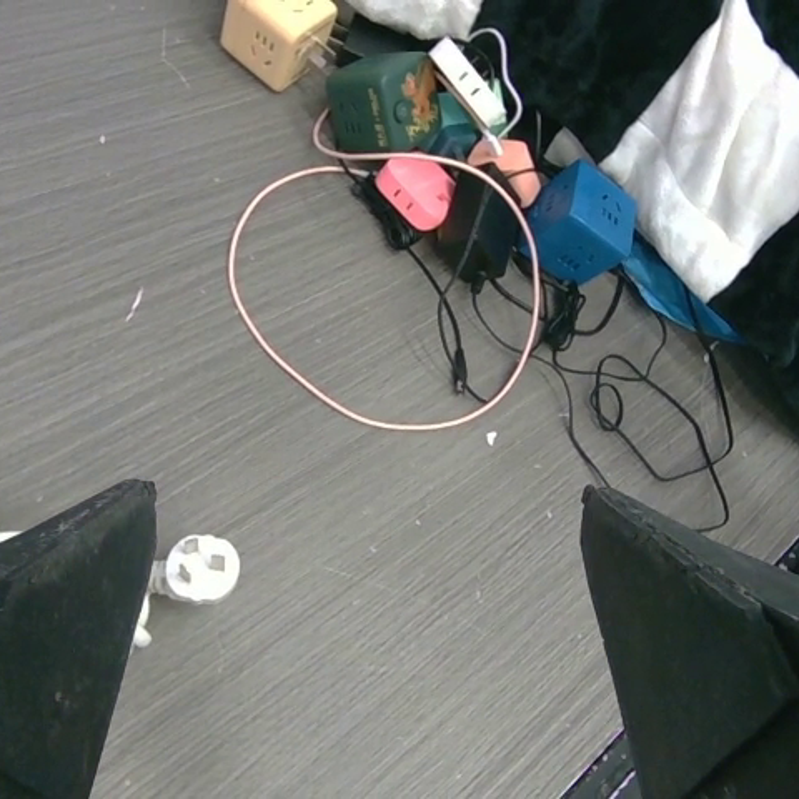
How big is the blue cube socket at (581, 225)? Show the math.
Physical span ≈ 7.9 cm
Edge pixels: (541, 266), (620, 187)
Apparent span = √((620 - 541)² + (266 - 187)²) = 112 px
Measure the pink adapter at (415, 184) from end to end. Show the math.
Physical span ≈ 5.4 cm
Edge pixels: (391, 160), (446, 215)
Apparent span = √((446 - 391)² + (215 - 160)²) = 78 px
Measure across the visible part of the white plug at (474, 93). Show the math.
Physical span ≈ 6.8 cm
Edge pixels: (435, 47), (502, 125)
Apparent span = √((502 - 435)² + (125 - 47)²) = 103 px
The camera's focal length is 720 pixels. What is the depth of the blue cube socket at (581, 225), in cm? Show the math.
Depth = focal length · physical span / apparent span = 720 · 7.9 / 112 = 50.8 cm
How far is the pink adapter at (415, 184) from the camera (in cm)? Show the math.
Depth = focal length · physical span / apparent span = 720 · 5.4 / 78 = 49.8 cm
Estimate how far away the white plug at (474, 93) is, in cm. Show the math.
Depth = focal length · physical span / apparent span = 720 · 6.8 / 103 = 47.5 cm
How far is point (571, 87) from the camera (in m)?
0.53
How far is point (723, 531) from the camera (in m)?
0.52
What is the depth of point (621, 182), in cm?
55.6
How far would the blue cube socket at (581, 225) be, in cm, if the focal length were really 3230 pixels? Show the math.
Depth = focal length · physical span / apparent span = 3230 · 7.9 / 112 = 227.8 cm
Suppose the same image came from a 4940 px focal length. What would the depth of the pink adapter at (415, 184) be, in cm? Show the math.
Depth = focal length · physical span / apparent span = 4940 · 5.4 / 78 = 342.0 cm
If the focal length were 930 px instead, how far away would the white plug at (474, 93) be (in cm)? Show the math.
Depth = focal length · physical span / apparent span = 930 · 6.8 / 103 = 61.4 cm
